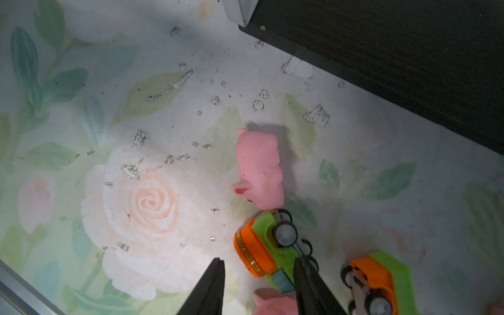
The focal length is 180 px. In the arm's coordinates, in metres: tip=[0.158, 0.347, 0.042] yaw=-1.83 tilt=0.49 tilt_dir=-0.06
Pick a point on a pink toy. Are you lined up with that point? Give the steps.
Pink toy: at (260, 186)
Spot straight below the gripper: (257, 251)
Gap right in the image ≈ 0.002 m
Gap up in the image ≈ 0.037 m
Image right, in the arm's axes = (cos(yaw), sin(yaw)) = (cos(-1.83), sin(-1.83)) = (-0.256, -0.967)
Image up, in the arm's axes = (-sin(yaw), cos(yaw)) = (0.967, -0.256)
Move = gap right · image right + gap up · image up = 0.002 · (-0.256, -0.967) + 0.037 · (0.967, -0.256) = (0.035, -0.011) m
Target = tip + move = (0.158, 0.347) + (0.035, -0.011) = (0.193, 0.336) m
Length of the move = √(0.035² + (-0.011)²) = 0.037 m
Lined up (within 0.02 m)? 0.037 ≥ 0.02, so no
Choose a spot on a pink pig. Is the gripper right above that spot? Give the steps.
Pink pig: at (273, 303)
Spot straight below the gripper: (257, 251)
Gap right in the image ≈ 0.011 m
Gap up in the image ≈ -0.036 m
Image right, in the arm's axes = (cos(yaw), sin(yaw)) = (cos(-1.83), sin(-1.83)) = (-0.256, -0.967)
Image up, in the arm's axes = (-sin(yaw), cos(yaw)) = (0.967, -0.256)
Move = gap right · image right + gap up · image up = 0.011 · (-0.256, -0.967) + (-0.036) · (0.967, -0.256) = (-0.038, -0.001) m
Target = tip + move = (0.158, 0.347) + (-0.038, -0.001) = (0.120, 0.346) m
Length of the move = √((-0.038)² + (-0.001)²) = 0.038 m
Lined up (within 0.02 m)? 0.038 ≥ 0.02, so no
